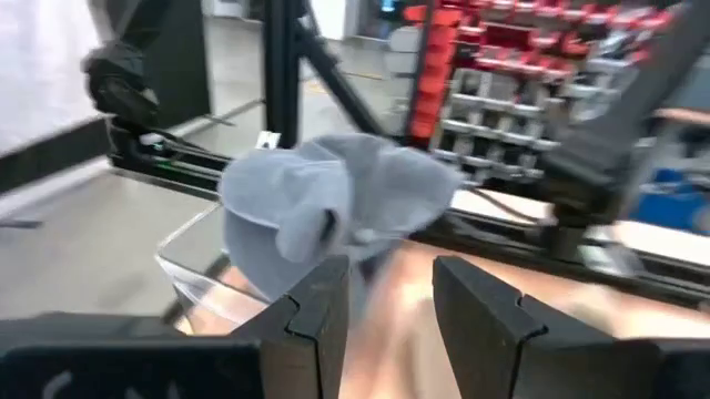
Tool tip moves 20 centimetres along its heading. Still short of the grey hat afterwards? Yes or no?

no

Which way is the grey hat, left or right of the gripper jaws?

left

